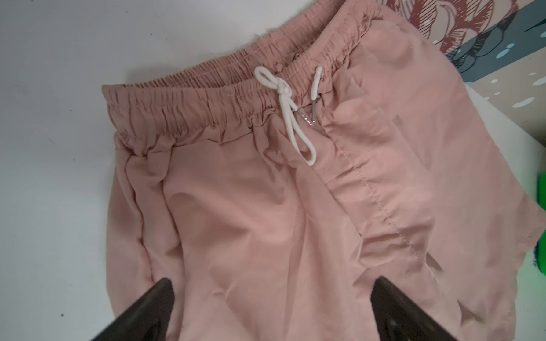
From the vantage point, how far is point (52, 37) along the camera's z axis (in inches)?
5.75

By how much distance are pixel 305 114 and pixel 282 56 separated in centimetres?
6.1

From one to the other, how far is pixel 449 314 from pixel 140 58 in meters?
0.430

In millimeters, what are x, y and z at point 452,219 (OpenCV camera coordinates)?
(262, 66, 303)

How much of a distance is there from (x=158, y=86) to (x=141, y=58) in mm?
27

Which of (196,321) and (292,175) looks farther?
(292,175)

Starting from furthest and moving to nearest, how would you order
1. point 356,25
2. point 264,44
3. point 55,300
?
point 356,25, point 264,44, point 55,300

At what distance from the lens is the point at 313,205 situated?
0.191m

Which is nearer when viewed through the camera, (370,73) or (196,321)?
(196,321)

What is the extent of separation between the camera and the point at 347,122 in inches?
8.50

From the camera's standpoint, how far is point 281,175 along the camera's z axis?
0.191 metres

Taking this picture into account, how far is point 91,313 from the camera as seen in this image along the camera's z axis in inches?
5.59

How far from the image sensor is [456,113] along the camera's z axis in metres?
0.305

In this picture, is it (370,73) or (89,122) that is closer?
(89,122)

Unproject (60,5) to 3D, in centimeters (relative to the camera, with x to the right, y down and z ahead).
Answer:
(-15.6, -11.3, 14.9)

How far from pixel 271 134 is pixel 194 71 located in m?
0.084

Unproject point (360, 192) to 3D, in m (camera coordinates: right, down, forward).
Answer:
(0.091, 0.021, 0.216)

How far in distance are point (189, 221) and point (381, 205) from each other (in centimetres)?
19.0

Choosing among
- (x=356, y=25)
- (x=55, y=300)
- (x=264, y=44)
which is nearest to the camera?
(x=55, y=300)

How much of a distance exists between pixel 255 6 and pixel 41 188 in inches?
9.01

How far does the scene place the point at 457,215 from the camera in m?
0.308

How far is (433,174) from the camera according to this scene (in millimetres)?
291

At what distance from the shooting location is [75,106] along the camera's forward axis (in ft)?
0.485
